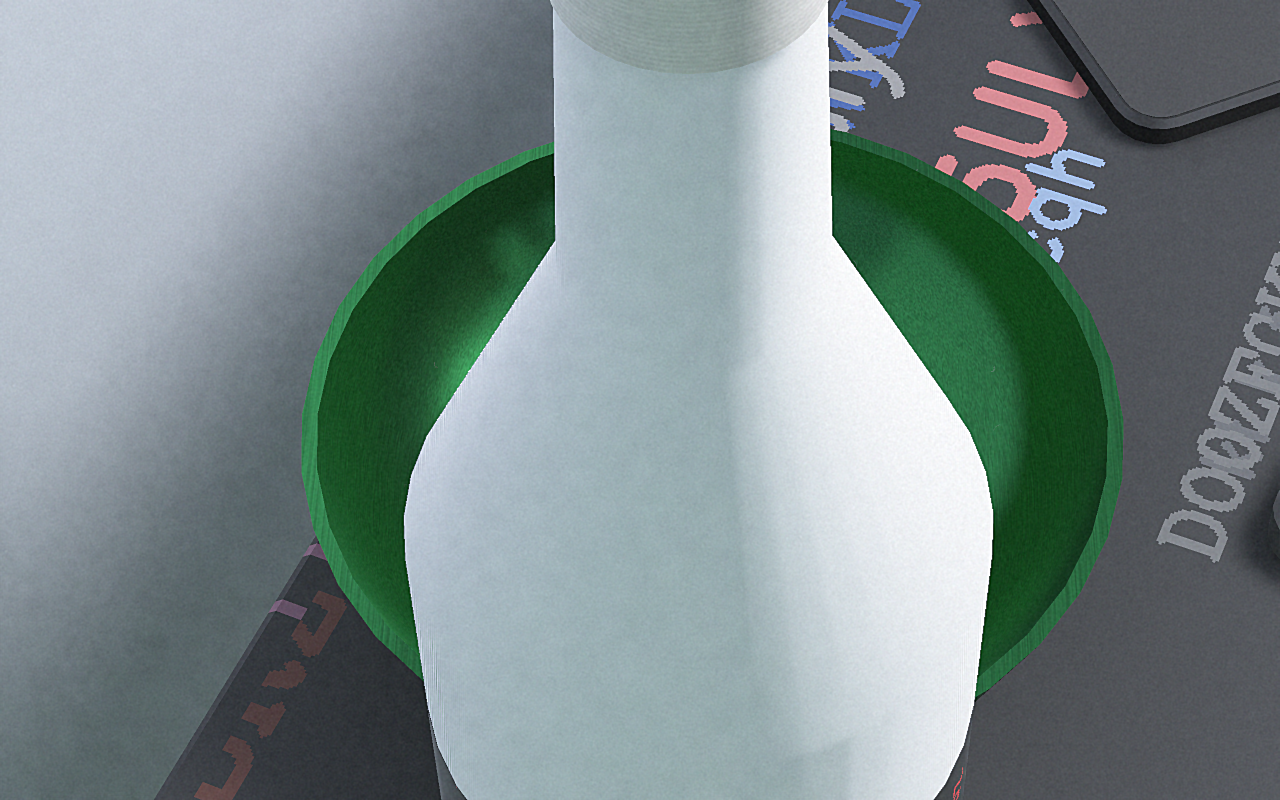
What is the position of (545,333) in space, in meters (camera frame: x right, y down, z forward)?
(-0.011, -0.008, 0.350)

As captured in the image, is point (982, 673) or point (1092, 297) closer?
point (982, 673)

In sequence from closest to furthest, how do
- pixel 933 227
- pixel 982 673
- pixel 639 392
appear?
1. pixel 639 392
2. pixel 982 673
3. pixel 933 227

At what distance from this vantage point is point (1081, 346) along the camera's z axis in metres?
0.590

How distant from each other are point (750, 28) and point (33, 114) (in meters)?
0.452

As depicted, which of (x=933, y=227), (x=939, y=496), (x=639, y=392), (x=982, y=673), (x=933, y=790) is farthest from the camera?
(x=933, y=227)

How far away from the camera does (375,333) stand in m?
0.604

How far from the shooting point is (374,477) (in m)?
0.595

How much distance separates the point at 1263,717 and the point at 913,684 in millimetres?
231

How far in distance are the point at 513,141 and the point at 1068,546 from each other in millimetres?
506

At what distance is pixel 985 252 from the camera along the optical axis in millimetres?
612

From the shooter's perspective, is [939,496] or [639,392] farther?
[939,496]

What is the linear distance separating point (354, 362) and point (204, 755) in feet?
0.270

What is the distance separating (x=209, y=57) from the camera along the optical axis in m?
0.802

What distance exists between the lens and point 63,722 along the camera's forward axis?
33.43 inches

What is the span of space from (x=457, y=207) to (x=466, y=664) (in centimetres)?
25.2

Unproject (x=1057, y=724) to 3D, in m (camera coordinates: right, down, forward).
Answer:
(0.081, 0.063, 0.584)

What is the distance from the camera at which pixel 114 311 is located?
0.797 metres

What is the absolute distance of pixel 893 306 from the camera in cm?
62.6

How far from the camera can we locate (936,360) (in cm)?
62.0

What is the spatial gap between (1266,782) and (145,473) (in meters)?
0.379

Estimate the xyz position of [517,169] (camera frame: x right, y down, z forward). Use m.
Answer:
(-0.025, -0.047, 0.619)

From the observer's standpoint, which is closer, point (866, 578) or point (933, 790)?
point (866, 578)
